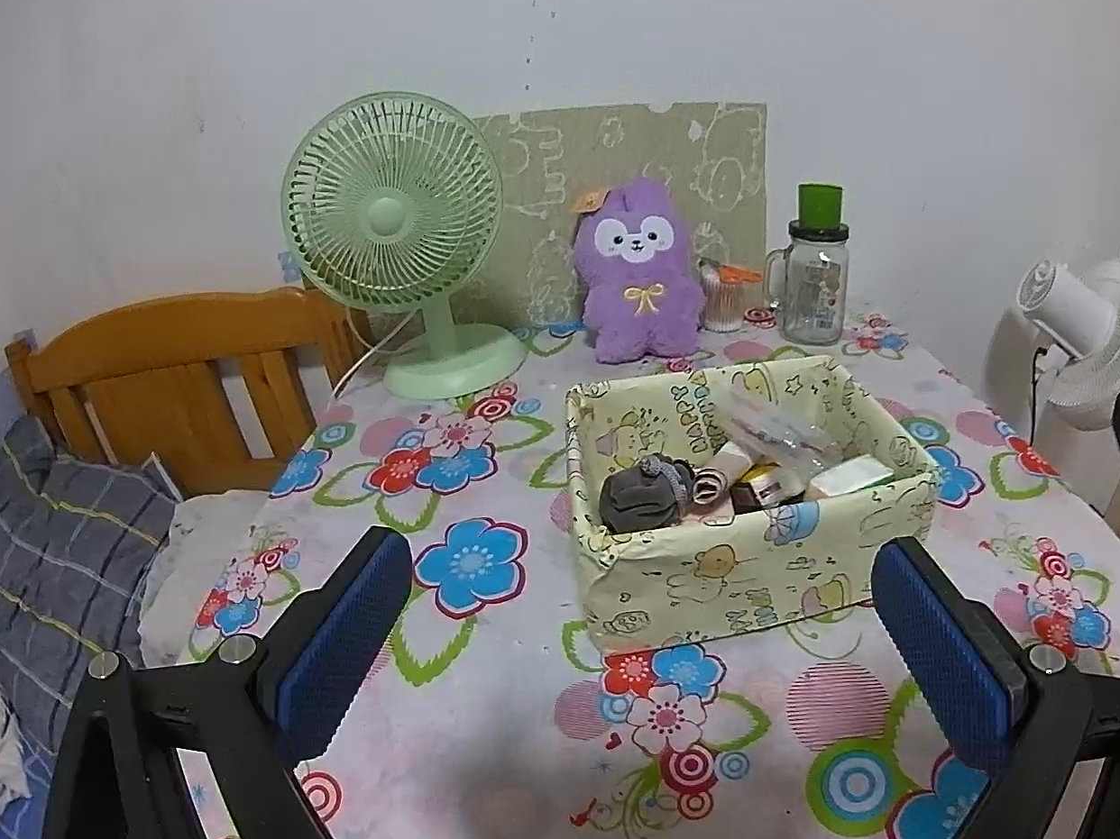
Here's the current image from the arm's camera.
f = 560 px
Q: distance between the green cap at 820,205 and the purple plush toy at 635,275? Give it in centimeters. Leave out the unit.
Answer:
22
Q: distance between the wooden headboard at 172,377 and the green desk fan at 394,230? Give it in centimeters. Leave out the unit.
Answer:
60
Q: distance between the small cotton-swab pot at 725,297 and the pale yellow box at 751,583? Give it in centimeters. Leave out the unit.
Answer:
45
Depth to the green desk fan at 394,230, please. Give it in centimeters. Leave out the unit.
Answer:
45
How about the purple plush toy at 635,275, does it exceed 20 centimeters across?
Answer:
no
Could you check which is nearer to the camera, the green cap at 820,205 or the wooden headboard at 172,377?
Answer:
green cap
